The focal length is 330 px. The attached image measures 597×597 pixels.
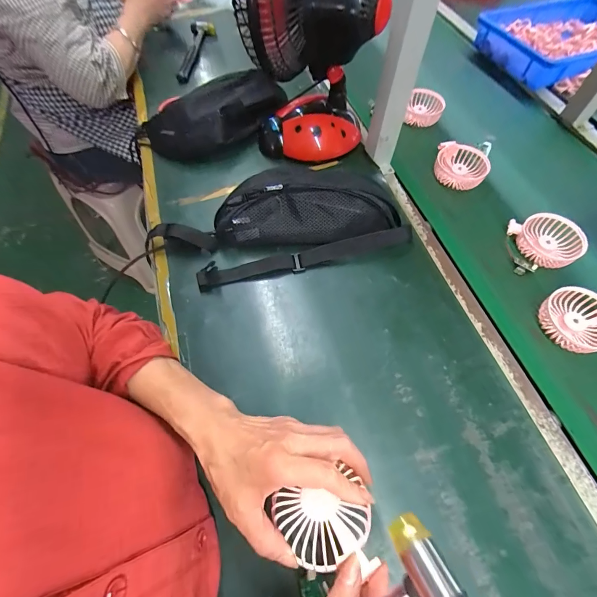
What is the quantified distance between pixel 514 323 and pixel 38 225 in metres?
1.700

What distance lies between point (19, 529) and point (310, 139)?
2.024 ft

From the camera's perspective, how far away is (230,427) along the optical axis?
0.969 ft

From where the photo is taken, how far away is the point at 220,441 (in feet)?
0.922

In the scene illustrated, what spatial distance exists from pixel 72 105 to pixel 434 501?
0.979 metres

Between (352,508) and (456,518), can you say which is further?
(456,518)

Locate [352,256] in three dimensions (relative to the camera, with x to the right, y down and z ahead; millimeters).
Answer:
(80, -63, 488)

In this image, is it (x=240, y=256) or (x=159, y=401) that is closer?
(x=159, y=401)

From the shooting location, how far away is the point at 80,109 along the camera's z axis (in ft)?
2.374

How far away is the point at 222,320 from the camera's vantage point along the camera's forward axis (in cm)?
45.5

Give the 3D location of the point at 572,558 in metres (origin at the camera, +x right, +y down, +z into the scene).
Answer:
(0.272, 0.257, 0.322)

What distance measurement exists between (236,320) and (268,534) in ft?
0.851

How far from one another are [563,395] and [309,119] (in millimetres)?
572

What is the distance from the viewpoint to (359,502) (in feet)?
0.890

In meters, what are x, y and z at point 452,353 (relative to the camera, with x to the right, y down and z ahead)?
(0.202, 0.072, 0.427)

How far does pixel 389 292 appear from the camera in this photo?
47.6 cm

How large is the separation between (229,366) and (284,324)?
0.304 ft

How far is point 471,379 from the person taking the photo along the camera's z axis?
40.9 centimetres

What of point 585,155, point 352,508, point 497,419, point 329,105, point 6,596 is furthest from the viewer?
point 585,155

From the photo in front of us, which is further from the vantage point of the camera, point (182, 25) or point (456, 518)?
point (182, 25)

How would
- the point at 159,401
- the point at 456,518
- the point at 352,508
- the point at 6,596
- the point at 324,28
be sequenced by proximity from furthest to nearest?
the point at 324,28
the point at 456,518
the point at 159,401
the point at 352,508
the point at 6,596

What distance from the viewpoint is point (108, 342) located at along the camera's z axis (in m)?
0.339

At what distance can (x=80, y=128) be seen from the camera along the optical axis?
76.4cm
